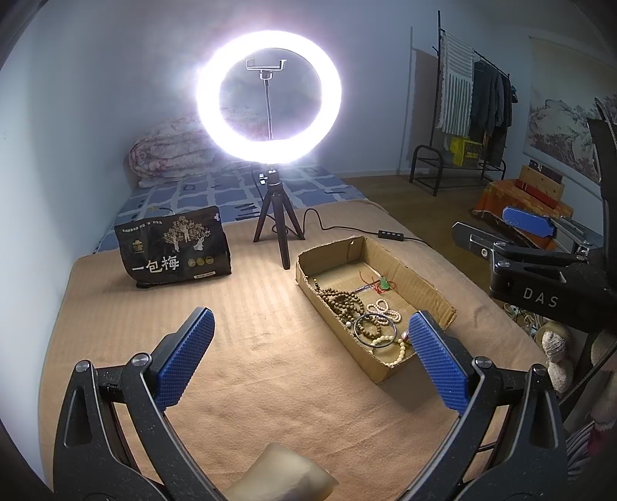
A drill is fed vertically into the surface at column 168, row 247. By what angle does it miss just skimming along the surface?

Roughly 11 degrees.

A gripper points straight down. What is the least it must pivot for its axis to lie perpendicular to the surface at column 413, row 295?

Roughly 77 degrees.

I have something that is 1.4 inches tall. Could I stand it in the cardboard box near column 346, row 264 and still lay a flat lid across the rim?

Yes.

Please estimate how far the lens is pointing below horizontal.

Roughly 35 degrees.

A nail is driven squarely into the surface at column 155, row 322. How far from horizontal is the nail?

Roughly 90 degrees.

